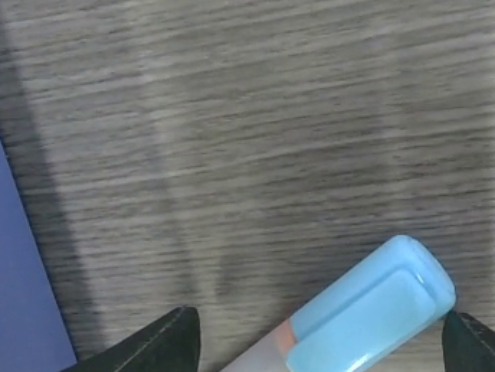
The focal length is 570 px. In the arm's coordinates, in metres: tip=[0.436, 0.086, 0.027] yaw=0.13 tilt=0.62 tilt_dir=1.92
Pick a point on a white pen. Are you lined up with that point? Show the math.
White pen: at (396, 290)
Where the gripper would land if lowered straight down: (319, 325)
Offset right in the picture: about 0.020 m
Offset up in the picture: about 0.014 m
Picture right, in the arm's axes = (cos(yaw), sin(yaw)) = (cos(0.13), sin(0.13)) = (0.992, 0.130)
Picture up, in the arm's axes = (-sin(yaw), cos(yaw)) = (-0.130, 0.992)
Move = offset right * picture right + offset up * picture up = 0.020 * (0.992, 0.130) + 0.014 * (-0.130, 0.992) = (0.018, 0.016) m
Target = tip + move = (0.436, 0.086) + (0.018, 0.016) = (0.454, 0.102) m
Length of the move = sqrt(0.018^2 + 0.016^2) = 0.024 m
Lined up (within 0.02 m)? 0.024 >= 0.02, so no
